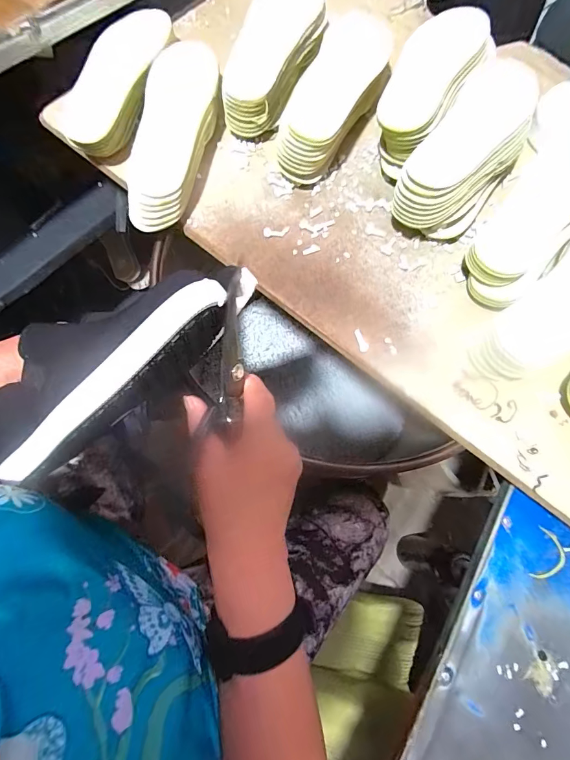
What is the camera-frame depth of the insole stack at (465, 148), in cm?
45.4
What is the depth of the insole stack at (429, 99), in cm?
46.9
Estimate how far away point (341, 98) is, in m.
0.418
